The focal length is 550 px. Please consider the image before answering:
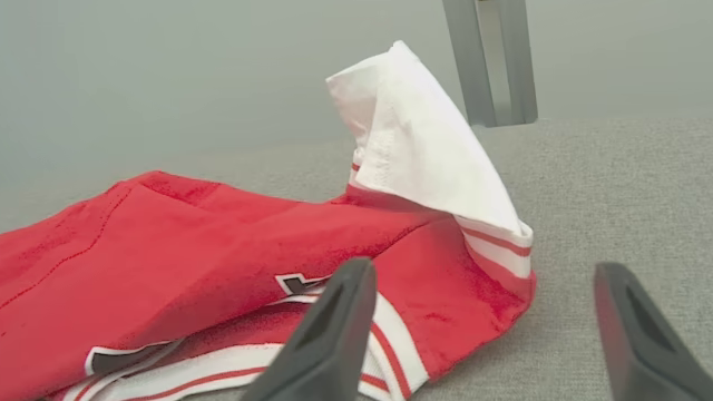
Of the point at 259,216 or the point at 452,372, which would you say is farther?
the point at 259,216

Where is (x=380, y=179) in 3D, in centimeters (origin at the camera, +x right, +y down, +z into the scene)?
(1.2, -1.1, 28.4)

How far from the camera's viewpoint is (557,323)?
21.7 centimetres

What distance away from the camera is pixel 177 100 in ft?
2.880

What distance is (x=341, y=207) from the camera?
304 mm

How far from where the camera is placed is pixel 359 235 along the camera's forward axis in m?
0.272

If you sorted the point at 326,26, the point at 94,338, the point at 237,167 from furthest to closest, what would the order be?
1. the point at 326,26
2. the point at 237,167
3. the point at 94,338

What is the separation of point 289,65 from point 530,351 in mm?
644

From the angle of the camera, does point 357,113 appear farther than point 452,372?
Yes

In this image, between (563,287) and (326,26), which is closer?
(563,287)

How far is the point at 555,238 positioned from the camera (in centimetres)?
26.3

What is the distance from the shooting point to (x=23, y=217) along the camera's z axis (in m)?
0.510

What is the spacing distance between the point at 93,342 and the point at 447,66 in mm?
552

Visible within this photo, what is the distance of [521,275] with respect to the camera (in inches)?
8.14

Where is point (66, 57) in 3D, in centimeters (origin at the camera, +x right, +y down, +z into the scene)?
(-42.0, -20.9, 90.2)

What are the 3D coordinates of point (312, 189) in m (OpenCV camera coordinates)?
(-0.029, -0.007, 0.389)

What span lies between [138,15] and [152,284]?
61.0cm

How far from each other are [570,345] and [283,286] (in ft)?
0.438

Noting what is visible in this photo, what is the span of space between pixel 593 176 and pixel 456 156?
0.114 metres

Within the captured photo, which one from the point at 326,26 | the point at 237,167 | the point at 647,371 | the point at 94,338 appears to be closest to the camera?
the point at 647,371

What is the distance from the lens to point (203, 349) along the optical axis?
268 mm

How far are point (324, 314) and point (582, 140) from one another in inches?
12.34

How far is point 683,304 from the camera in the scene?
20.4 cm
